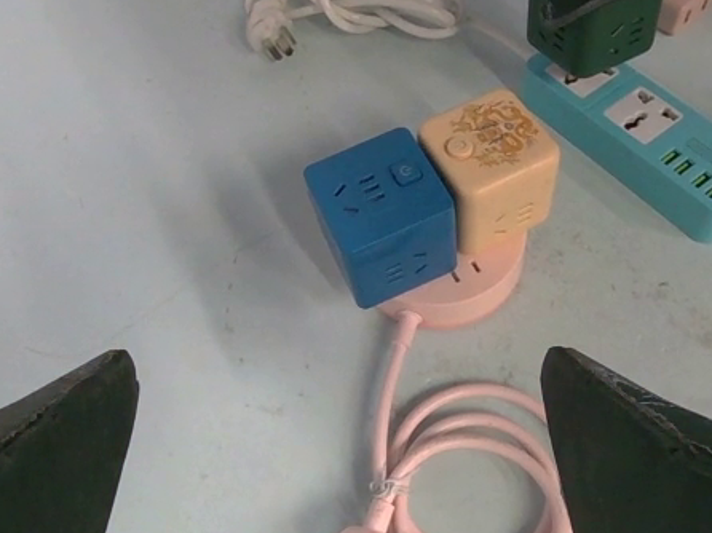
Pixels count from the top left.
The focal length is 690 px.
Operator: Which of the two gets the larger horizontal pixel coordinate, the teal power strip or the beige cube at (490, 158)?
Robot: The teal power strip.
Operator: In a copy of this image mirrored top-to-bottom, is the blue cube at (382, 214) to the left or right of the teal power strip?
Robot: Left.
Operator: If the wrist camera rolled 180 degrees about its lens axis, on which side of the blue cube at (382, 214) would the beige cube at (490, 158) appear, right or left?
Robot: Left.
